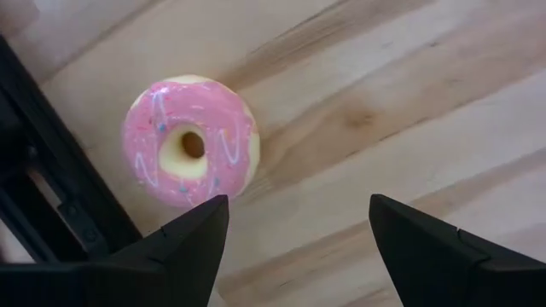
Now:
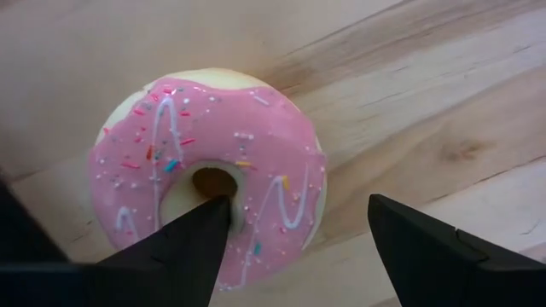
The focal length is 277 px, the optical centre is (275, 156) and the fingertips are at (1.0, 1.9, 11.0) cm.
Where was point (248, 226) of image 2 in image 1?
[210, 165]
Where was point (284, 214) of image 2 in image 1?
[228, 154]
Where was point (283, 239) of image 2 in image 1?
[231, 172]
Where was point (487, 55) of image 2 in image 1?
[364, 51]
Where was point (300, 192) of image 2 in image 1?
[235, 140]
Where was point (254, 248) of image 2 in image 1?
[214, 181]
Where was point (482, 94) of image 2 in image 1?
[366, 77]
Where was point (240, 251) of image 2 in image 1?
[206, 181]
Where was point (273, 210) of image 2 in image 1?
[222, 152]
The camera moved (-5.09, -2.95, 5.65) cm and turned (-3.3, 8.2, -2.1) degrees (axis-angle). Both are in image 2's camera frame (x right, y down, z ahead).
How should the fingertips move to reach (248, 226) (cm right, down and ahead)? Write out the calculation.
Match in image 1: (210, 165)
Lens distortion: small
Corrected for the turn = (210, 165) rotated by (3.3, -8.2, 2.1) degrees = (166, 146)
Parallax in x = 166 − 248 = -82 px
Pixels from centre = 166 − 275 = -109 px
Depth = (focal length × move right − pixels from centre × move ahead) ÷ parallax = (277 × (-5.09) − (-109) × 5.65) ÷ (-82) = (-1409.93 − (-615.85)) ÷ (-82) = -794.08 ÷ (-82) = 9.7 cm
Right of the camera = (x − centre x) × depth ÷ focal length = (248 − 275) × 9.7 ÷ 277 = -0.9 cm
Down from the camera = (y − centre y) × depth ÷ focal length = (226 − 156) × 9.7 ÷ 277 = 2.5 cm
Offset = (right, down, depth) − fingertips = (-0.9, 2.5, 9.7) − (1.0, 1.9, 11.0) = (-1.9, 0.6, -1.3) cm
Between the fingers? yes
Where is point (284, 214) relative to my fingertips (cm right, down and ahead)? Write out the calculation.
Match in image 1: (228, 154)
Lens distortion: small
Corrected for the turn = (228, 154) rotated by (3.3, -8.2, 2.1) degrees = (186, 135)
Parallax in x = 186 − 284 = -98 px
Pixels from centre = 186 − 275 = -89 px
Depth = (focal length × move right − pixels from centre × move ahead) ÷ parallax = (277 × (-5.09) − (-89) × 5.65) ÷ (-98) = (-1409.93 − (-502.85)) ÷ (-98) = -907.08 ÷ (-98) = 9.3 cm
Right of the camera = (x − centre x) × depth ÷ focal length = (284 − 275) × 9.3 ÷ 277 = 0.3 cm
Down from the camera = (y − centre y) × depth ÷ focal length = (214 − 156) × 9.3 ÷ 277 = 1.9 cm
Offset = (right, down, depth) − fingertips = (0.3, 1.9, 9.3) − (1.0, 1.9, 11.0) = (-0.7, 0.0, -1.7) cm
Between the fingers? yes
